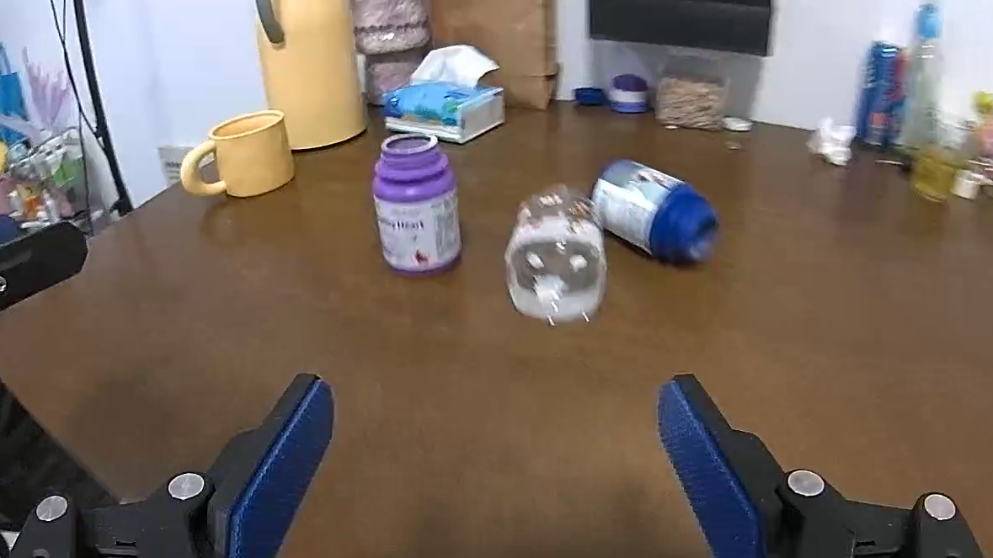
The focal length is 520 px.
[request] Is the blue-capped bottle more than 2.9 centimetres wide?
[reply] yes
[request] Assess: is the purple jar too wide for a finger spread of 10 centimetres?
[reply] no
[request] With the blue-capped bottle as the goal, is the required motion of the purple jar to the left or to the right in the image?
[reply] right
